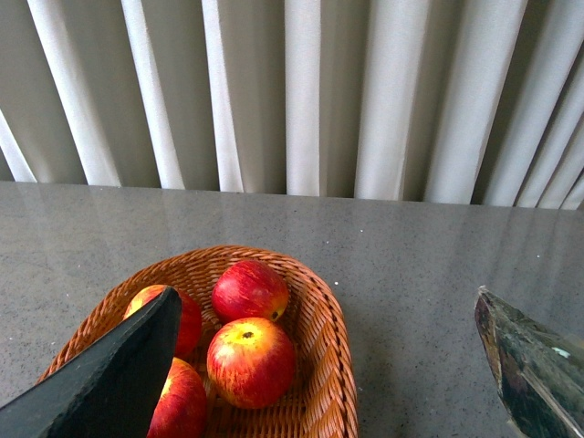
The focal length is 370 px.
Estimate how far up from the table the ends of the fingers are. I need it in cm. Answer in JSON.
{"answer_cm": 24.1}
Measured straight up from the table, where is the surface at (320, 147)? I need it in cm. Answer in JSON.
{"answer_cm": 10.2}
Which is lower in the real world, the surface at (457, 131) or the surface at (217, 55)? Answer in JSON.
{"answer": "surface at (457, 131)"}
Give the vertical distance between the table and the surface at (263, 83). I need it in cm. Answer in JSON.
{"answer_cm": 20.5}
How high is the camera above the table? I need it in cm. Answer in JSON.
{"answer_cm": 31.2}
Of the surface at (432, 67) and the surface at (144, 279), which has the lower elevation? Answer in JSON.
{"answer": "surface at (144, 279)"}
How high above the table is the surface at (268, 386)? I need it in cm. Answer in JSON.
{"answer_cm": 6.7}
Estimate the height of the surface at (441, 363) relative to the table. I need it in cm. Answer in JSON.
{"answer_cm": 0.0}
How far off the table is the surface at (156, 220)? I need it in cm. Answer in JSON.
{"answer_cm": 0.0}
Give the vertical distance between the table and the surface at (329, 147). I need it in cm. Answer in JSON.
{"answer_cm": 9.3}
